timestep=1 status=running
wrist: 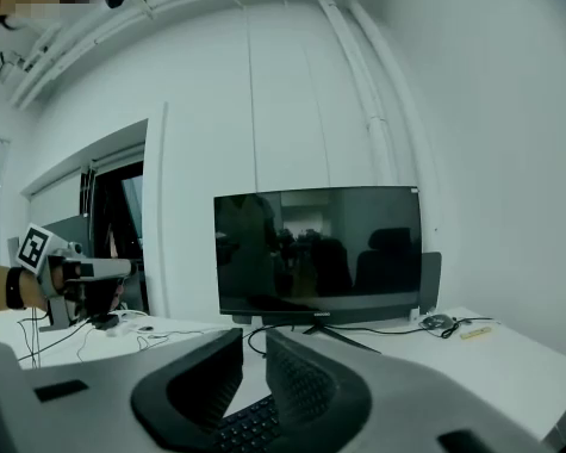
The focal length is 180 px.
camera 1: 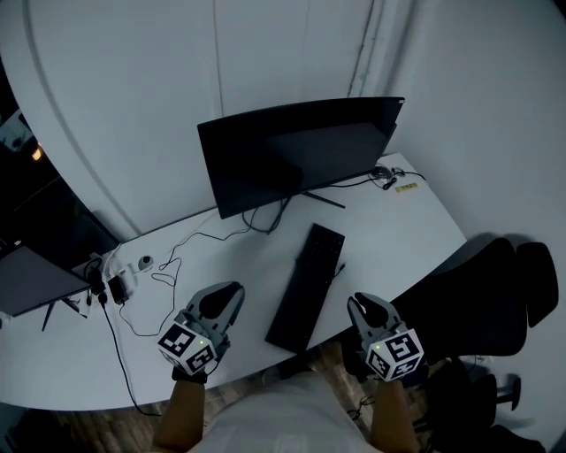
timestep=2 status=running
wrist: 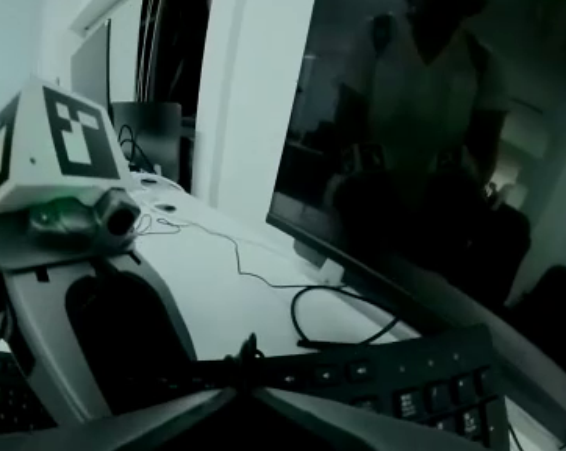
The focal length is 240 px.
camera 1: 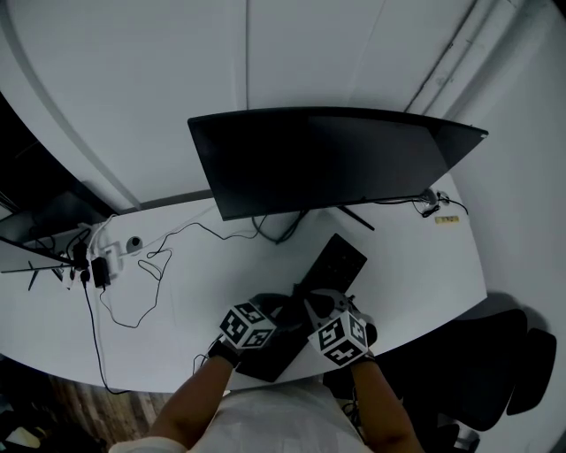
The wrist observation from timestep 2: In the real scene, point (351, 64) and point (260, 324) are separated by 34cm, point to point.
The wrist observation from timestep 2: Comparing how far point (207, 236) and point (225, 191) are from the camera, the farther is point (225, 191).
